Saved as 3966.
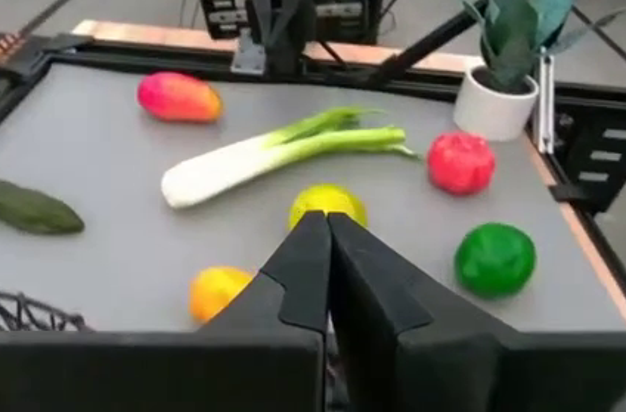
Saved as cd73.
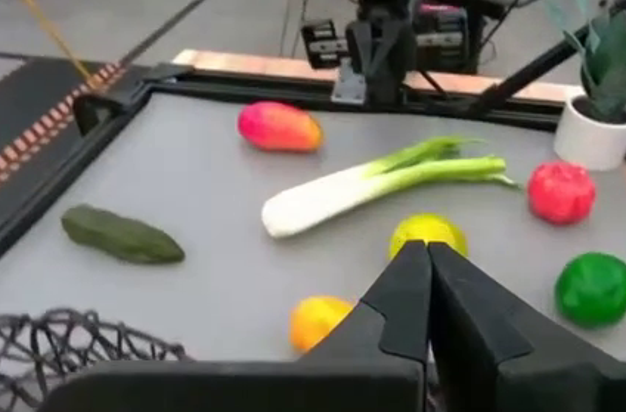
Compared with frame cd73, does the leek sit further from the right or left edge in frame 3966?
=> right
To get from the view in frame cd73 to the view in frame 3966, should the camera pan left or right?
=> right
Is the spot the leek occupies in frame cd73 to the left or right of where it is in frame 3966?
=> right
